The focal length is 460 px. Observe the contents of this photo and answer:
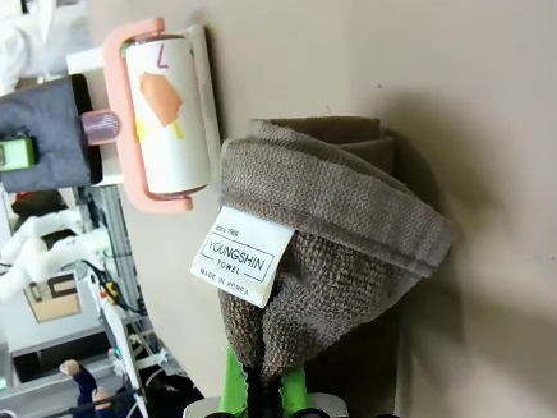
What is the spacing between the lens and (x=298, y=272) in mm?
117

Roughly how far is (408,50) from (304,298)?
0.351 feet

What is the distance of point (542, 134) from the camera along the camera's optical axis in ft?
0.419

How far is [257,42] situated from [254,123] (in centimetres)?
15.2

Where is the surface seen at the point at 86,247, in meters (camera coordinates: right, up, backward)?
(-0.857, -0.167, -1.960)

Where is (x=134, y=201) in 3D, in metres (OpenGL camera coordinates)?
(-0.106, 0.006, -0.334)

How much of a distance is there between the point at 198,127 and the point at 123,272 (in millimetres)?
1844

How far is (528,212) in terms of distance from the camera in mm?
139

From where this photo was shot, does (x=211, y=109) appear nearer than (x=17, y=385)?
Yes

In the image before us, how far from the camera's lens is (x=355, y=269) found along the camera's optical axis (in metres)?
0.117

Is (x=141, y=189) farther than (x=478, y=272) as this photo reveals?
Yes

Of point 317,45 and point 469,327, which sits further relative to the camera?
point 317,45

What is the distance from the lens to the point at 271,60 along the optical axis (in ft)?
0.833

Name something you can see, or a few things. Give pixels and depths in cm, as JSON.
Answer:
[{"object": "towel", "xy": [337, 223], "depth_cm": 11.5}]

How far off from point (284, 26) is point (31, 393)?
5.404 m

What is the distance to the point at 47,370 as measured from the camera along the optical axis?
478.5cm

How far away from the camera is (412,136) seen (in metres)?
0.178

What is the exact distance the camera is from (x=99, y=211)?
214.3 cm
